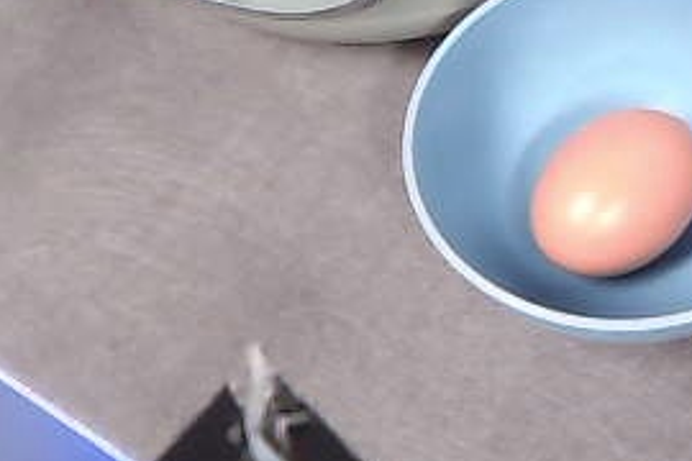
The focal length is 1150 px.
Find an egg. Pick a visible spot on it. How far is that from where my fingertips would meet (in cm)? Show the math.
Where the fingertips would meet: at (258, 411), depth ≈ 13.4 cm
Egg: at (624, 185), depth ≈ 33.2 cm
Ahead = object depth - fingertip depth = 33.2 - 13.4 = 19.8 cm
Right of the fingertips ≈ 10.5 cm
Down from the fingertips ≈ -2.7 cm
Total distance = √(ahead² + right² + down²) = √(19.8² + 10.5² + (-2.7)²) = 22.6 cm
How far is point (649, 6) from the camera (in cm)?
35.4
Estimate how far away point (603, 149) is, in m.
0.339
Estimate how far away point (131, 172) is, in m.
0.436
